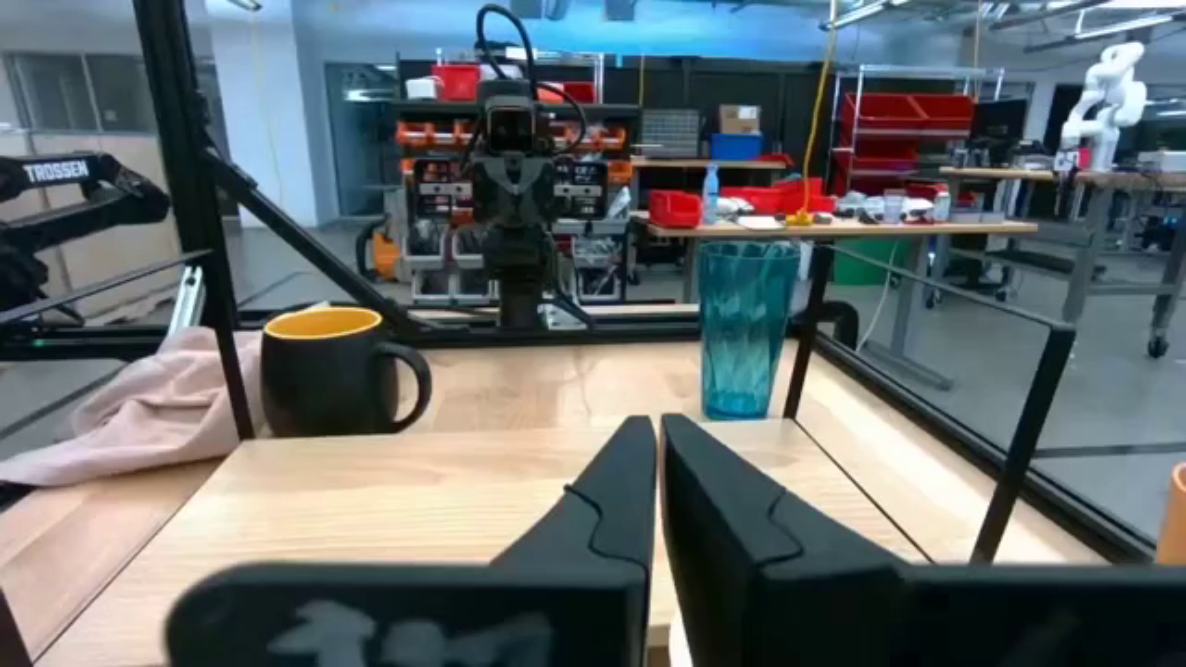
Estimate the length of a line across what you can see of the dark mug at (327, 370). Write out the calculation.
Real span ≈ 12.2 cm
Endpoints: (263, 373), (429, 367)
Apparent span = √((429 − 263)² + (373 − 367)²) = 166 px
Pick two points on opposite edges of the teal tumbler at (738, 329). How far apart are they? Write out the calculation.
Real span ≈ 7.3 cm
Endpoints: (701, 329), (784, 329)
Apparent span = 784 − 701 = 83 px
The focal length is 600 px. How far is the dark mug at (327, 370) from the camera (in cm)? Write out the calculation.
Depth = focal length × real span / apparent span = 600 × 12.2 / 166 = 44.1 cm
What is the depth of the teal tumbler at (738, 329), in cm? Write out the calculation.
Depth = focal length × real span / apparent span = 600 × 7.3 / 83 = 52.8 cm
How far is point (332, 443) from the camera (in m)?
0.41
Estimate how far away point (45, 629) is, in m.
0.31
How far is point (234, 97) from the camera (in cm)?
473.4
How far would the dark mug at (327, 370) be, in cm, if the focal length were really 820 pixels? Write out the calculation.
Depth = focal length × real span / apparent span = 820 × 12.2 / 166 = 60.3 cm
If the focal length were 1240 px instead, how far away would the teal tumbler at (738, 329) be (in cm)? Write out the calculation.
Depth = focal length × real span / apparent span = 1240 × 7.3 / 83 = 109.1 cm
